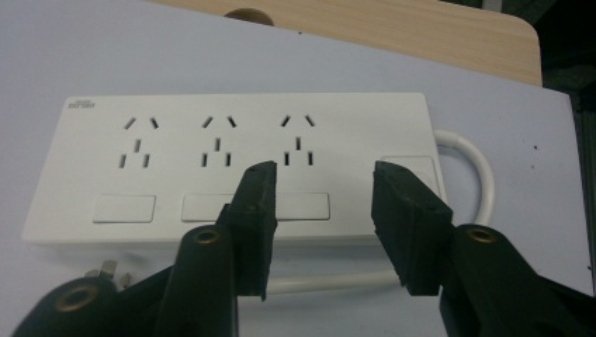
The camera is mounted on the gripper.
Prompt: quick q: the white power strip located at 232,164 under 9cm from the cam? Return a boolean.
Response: False

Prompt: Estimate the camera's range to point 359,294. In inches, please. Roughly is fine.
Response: 6in.

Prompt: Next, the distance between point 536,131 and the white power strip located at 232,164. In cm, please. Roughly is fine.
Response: 20cm.

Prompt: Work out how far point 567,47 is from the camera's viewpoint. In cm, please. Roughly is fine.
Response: 92cm.

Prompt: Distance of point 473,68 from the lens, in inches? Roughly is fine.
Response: 10in.

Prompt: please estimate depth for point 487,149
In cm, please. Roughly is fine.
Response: 20cm.

